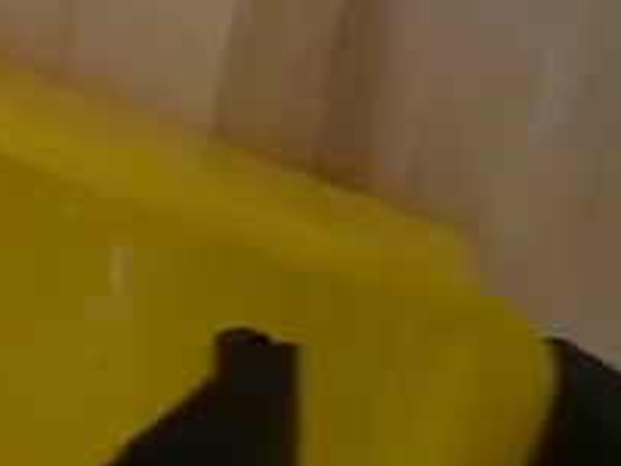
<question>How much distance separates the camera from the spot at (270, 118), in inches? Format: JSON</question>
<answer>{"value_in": 5.8}</answer>
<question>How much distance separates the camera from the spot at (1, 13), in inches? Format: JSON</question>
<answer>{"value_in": 6.2}</answer>
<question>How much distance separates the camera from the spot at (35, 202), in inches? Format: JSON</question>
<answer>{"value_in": 6.2}</answer>
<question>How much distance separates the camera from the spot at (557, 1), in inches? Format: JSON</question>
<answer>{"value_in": 5.2}</answer>
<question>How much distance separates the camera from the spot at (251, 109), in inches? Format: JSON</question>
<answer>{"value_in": 5.8}</answer>
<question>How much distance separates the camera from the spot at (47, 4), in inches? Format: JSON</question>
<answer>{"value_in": 6.1}</answer>
